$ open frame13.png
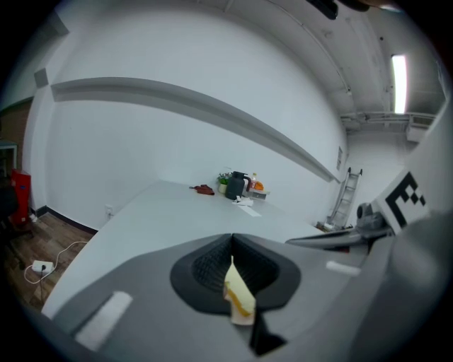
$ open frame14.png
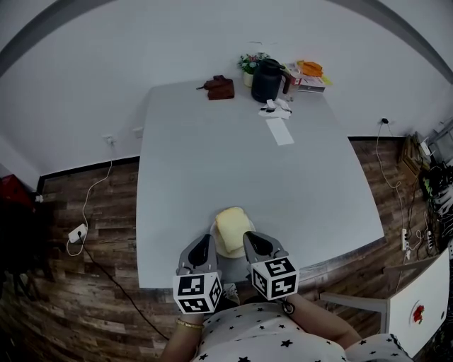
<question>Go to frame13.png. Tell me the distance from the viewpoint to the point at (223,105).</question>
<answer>around 765 millimetres</answer>
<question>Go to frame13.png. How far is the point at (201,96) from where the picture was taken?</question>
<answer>around 681 millimetres</answer>
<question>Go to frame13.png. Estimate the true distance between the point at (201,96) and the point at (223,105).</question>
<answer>around 184 millimetres</answer>
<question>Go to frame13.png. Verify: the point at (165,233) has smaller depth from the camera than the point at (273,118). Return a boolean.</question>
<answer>true</answer>
